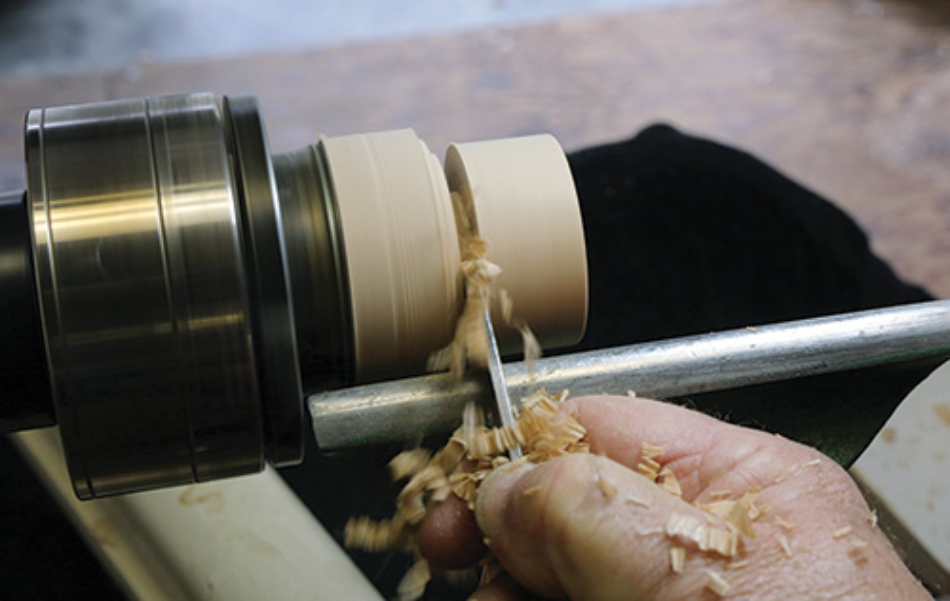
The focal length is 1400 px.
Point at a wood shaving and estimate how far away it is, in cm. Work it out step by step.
Position in the image: (702, 535)
Opposite edges: (667, 522), (738, 548)
Span in pixels = √((738 − 667)² + (548 − 522)²) = 76 px
Real span ≈ 1.8 cm
Distance from the camera = focal length × real span / span in pixels = 1400 × 1.8 / 76 = 33.2 cm
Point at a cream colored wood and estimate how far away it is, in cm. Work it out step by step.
Position in the image: (396, 250)
Opposite edges: (382, 132), (409, 371)
Span in pixels = √((409 − 382)² + (371 − 132)²) = 241 px
Real span ≈ 6.5 cm
Distance from the camera = focal length × real span / span in pixels = 1400 × 6.5 / 241 = 37.8 cm
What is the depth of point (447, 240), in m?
0.38
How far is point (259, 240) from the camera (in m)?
0.35
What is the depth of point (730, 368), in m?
0.41
